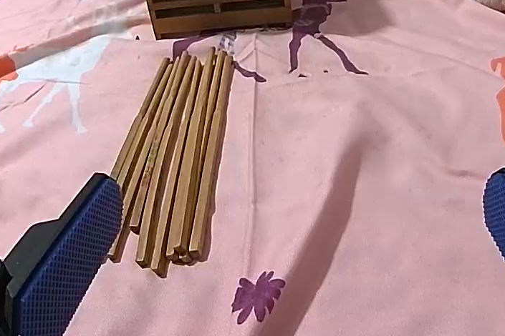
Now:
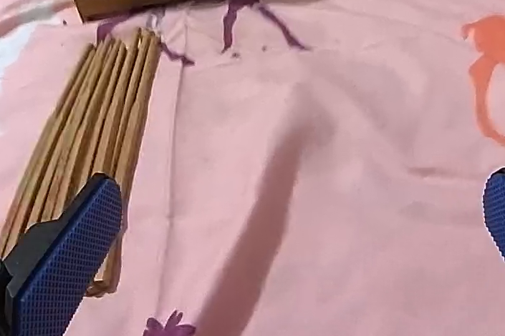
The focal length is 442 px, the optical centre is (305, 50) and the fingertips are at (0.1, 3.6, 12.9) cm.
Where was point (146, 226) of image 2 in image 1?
[233, 210]
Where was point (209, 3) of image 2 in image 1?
[275, 30]
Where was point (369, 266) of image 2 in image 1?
[418, 244]
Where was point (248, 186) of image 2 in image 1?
[321, 181]
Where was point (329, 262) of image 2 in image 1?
[386, 241]
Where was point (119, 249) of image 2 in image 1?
[209, 227]
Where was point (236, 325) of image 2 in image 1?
[312, 287]
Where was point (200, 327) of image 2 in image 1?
[287, 283]
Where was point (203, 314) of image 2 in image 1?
[289, 275]
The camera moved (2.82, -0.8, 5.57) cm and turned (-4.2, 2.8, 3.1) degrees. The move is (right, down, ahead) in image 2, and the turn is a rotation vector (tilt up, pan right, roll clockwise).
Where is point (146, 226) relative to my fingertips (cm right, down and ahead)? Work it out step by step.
In image 1: (233, 210)
Lens distortion: too large to triangulate
Estimated depth ≈ 19.6 cm
Right of the camera ≈ -7.9 cm
Down from the camera ≈ 8.7 cm
Offset = (right, down, depth) - fingertips = (-7.9, 8.7, 19.6) - (0.1, 3.6, 12.9) = (-8.0, 5.1, 6.7) cm
Is that point where the fingertips would close? no
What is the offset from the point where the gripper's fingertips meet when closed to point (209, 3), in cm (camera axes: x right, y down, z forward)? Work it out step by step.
In image 1: (275, 30)
Lens distortion: small
With the camera's turn undone = (275, 30) rotated by (4.2, -2.8, -3.1) degrees = (251, -1)
Parallax in x = 251 - 209 = 42 px
Pixels from centre = 251 - 305 = -54 px
Depth = (focal length * move right - pixels from centre * move ahead) / parallax = (442 * 2.82 - (-54) * 5.57) / 42 = (1246.44 - (-300.78)) / 42 = 1547.22 / 42 = 36.8 cm
Right of the camera ≈ -8.2 cm
Down from the camera ≈ -3.9 cm
Offset = (right, down, depth) - fingertips = (-8.2, -3.9, 36.8) - (0.1, 3.6, 12.9) = (-8.3, -7.5, 23.9) cm
Is that point where the fingertips would close? no
